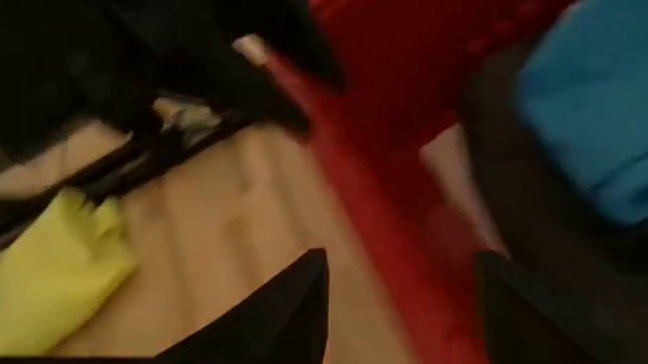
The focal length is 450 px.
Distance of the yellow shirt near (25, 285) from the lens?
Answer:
0.533m
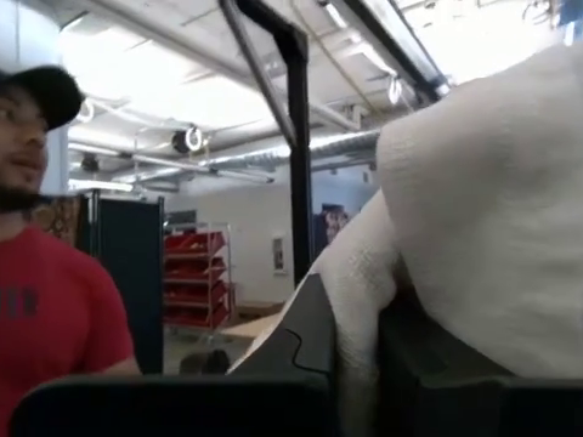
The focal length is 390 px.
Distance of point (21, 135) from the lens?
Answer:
0.597m
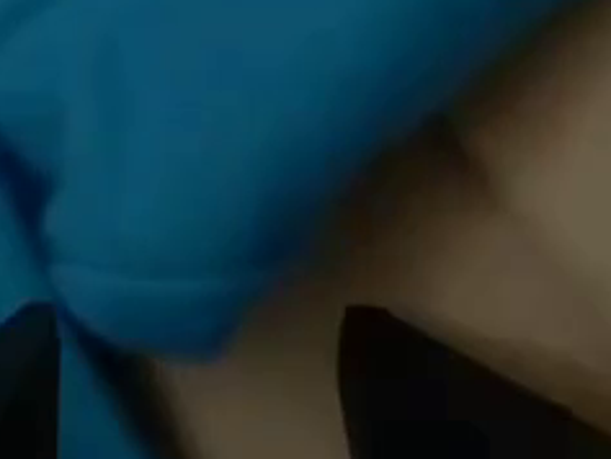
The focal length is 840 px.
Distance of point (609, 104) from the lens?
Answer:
0.104m
